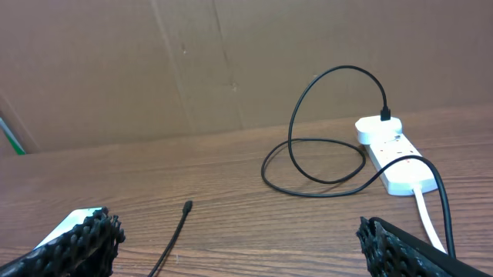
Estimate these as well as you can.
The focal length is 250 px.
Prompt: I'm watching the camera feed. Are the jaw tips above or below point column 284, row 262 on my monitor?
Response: The jaw tips appear above point column 284, row 262 in the 2D image.

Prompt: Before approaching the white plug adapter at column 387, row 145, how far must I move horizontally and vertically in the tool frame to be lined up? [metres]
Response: Go 0.229 m right and 0.106 m down.

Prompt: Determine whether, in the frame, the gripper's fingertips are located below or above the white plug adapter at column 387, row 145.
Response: The gripper's fingertips appear below the white plug adapter at column 387, row 145 in the frame.

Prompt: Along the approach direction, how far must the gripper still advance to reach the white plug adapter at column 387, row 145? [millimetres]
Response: Still 290 mm.

